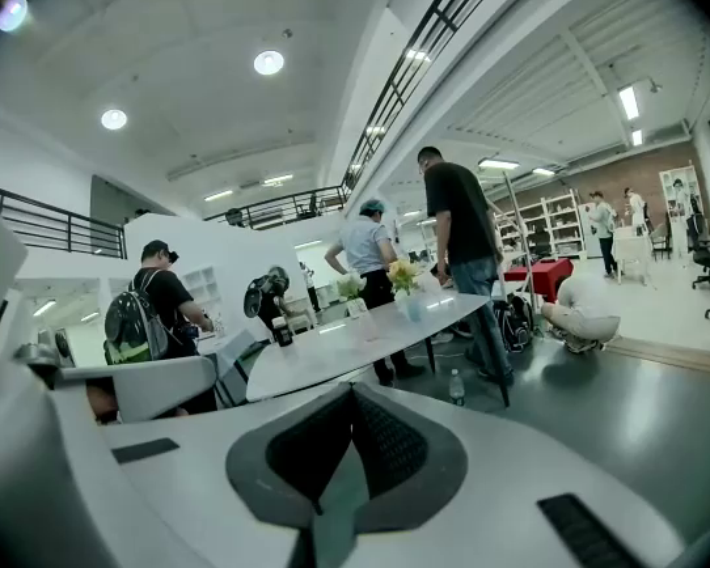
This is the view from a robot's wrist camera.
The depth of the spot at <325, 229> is 5467 mm.
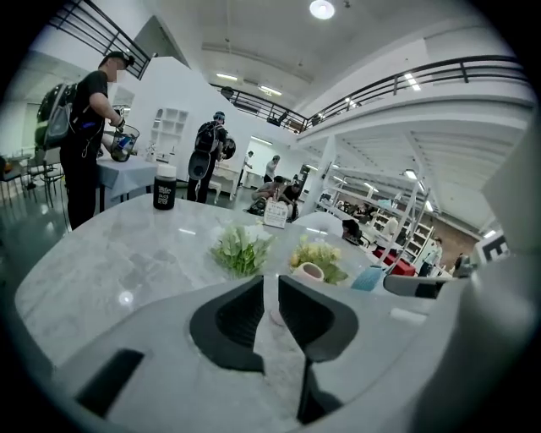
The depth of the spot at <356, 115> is 1809 mm.
